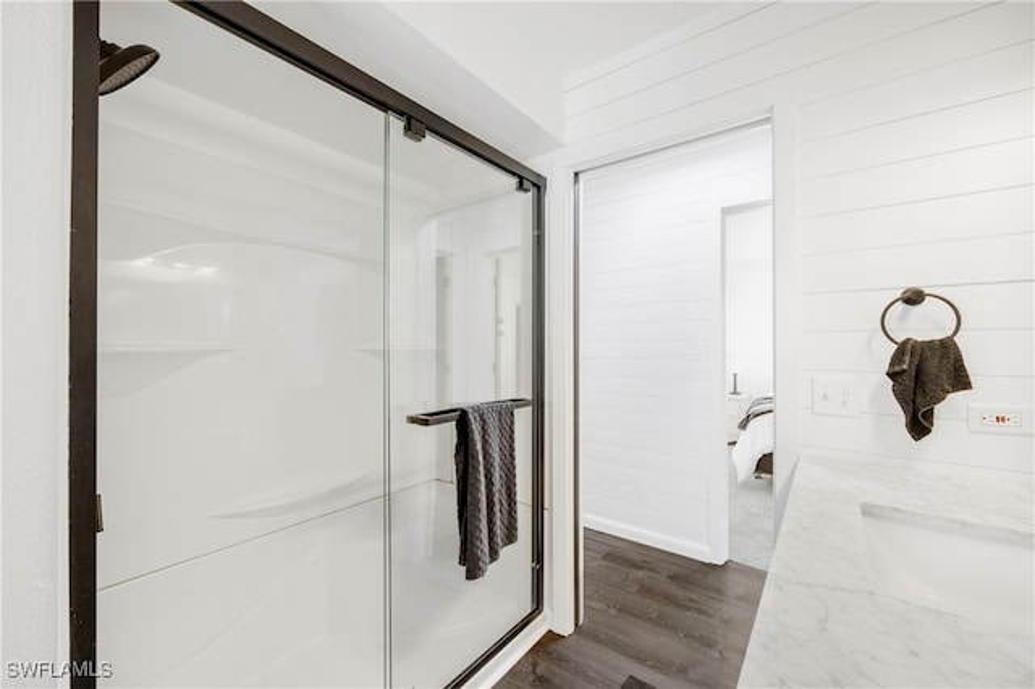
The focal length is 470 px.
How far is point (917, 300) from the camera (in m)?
1.369
